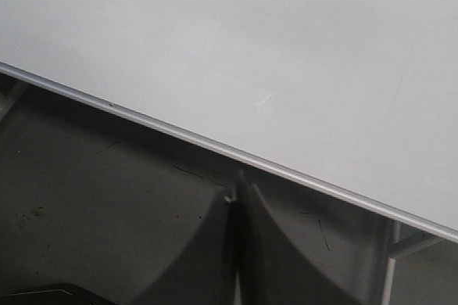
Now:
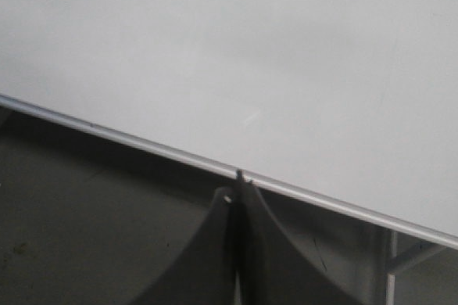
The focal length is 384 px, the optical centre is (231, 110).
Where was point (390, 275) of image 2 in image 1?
[391, 259]
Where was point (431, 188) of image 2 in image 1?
[436, 183]
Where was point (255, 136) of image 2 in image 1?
[266, 123]
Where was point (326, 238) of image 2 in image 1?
[330, 220]
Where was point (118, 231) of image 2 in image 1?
[129, 201]
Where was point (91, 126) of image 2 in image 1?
[108, 104]
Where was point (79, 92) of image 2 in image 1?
[97, 71]
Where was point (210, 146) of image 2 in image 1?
[222, 130]
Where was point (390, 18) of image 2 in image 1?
[408, 14]
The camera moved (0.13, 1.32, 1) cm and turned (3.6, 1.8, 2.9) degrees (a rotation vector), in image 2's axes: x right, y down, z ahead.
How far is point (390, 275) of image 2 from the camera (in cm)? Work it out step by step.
In image 1: (391, 259)
Lens distortion: small
Without the rotation = (391, 259) rotated by (-3.6, -1.8, -2.9) degrees = (389, 277)
Disparity in y = 277 - 275 = 2 px, too small to triangulate
Depth by eye ~ 104.2 cm
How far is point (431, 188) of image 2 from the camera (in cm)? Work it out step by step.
In image 1: (436, 183)
Lens distortion: small
Without the rotation = (436, 183) rotated by (-3.6, -1.8, -2.9) degrees = (427, 197)
Disparity in y = 197 - 188 = 9 px, too small to triangulate
Depth by eye ~ 45.9 cm
